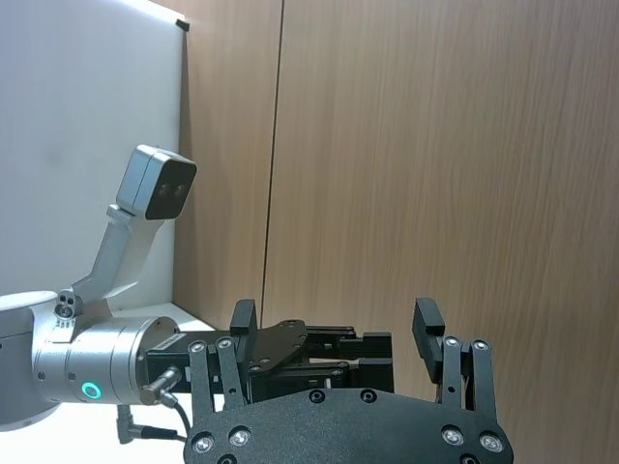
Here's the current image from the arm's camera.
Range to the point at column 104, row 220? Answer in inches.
Approximately 32.6 in
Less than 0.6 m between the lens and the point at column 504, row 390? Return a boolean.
True
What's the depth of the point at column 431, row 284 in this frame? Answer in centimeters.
Approximately 45.8 cm
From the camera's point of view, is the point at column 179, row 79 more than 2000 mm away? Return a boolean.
False
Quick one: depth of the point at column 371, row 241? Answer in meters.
Approximately 0.519 m
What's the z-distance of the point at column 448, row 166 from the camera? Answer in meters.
Approximately 0.439 m
